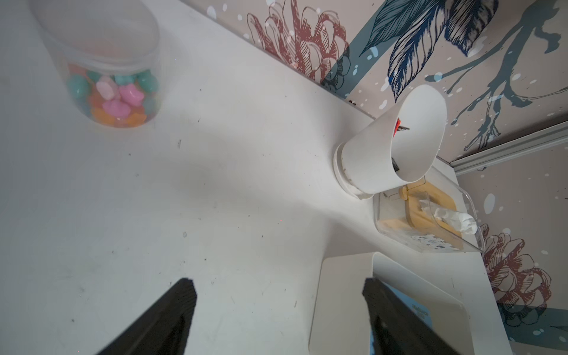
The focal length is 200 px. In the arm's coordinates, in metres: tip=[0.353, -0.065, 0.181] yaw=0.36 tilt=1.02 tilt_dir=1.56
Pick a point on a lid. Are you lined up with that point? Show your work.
Lid: at (105, 33)
Going straight down, the gripper lands at: (205, 280)
Error right in the picture ≈ -0.129 m
Error up in the picture ≈ 0.177 m
Picture right, in the arm's axes = (cos(yaw), sin(yaw)) = (cos(0.36), sin(0.36)) = (0.936, 0.352)
Picture up, in the arm's axes = (-sin(yaw), cos(yaw)) = (-0.352, 0.936)
Move = error right × picture right + error up × picture up = -0.129 × (0.936, 0.352) + 0.177 × (-0.352, 0.936) = (-0.183, 0.120) m
Target = tip + move = (0.353, -0.065) + (-0.183, 0.120) = (0.170, 0.055) m
Distance to move = √((-0.183)² + 0.120²) = 0.219 m
Lined up (within 0.02 m)? 0.219 ≥ 0.02, so no
